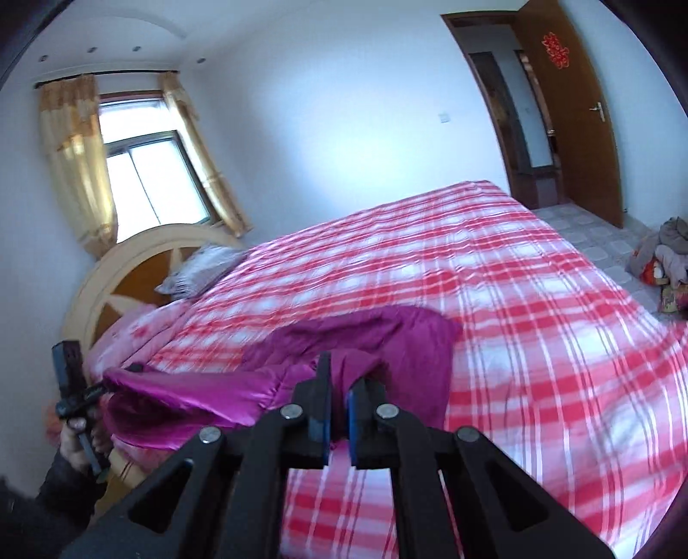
[request] Order the spot at (316, 90) and the spot at (545, 287) by distance to the camera: which is closest?
[reply] spot at (545, 287)
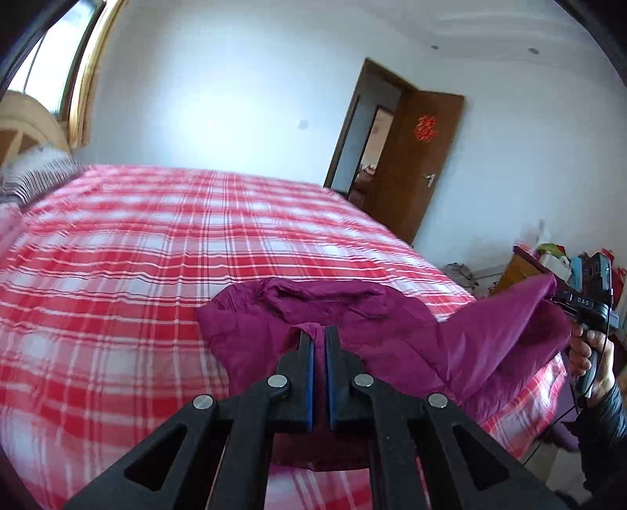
[request] Order the spot at (189, 393) and the spot at (471, 254) by distance to the camera: which is closest?
[reply] spot at (189, 393)
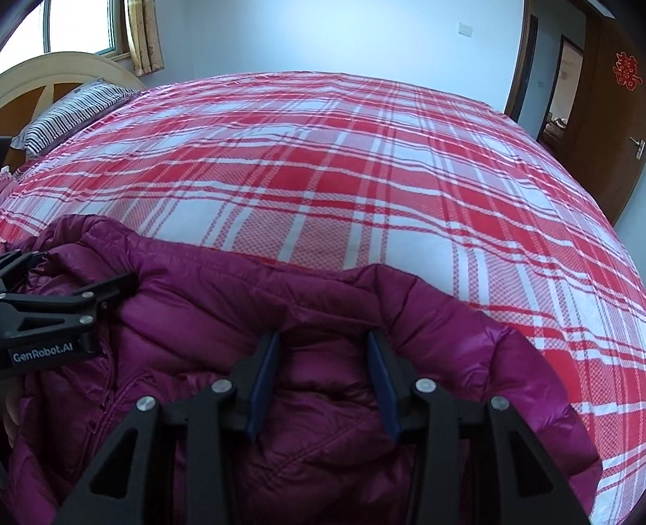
[request] Order the spot at (447, 410) and the spot at (172, 160) by distance to the camera: which is closest?
[reply] spot at (447, 410)
